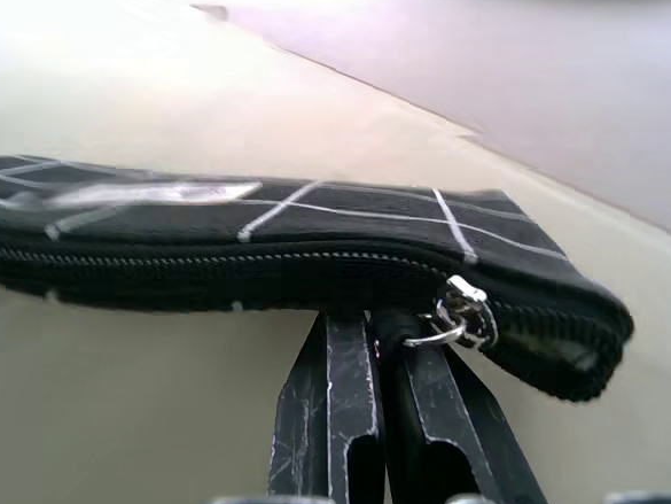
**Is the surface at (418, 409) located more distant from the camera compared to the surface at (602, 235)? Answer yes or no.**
no

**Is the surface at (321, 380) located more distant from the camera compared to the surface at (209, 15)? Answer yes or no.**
no

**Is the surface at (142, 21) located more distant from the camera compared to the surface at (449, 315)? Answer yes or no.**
yes

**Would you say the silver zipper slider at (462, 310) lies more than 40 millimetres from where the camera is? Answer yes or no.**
yes

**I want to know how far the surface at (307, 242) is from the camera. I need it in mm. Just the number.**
76

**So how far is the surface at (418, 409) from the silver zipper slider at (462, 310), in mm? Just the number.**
20

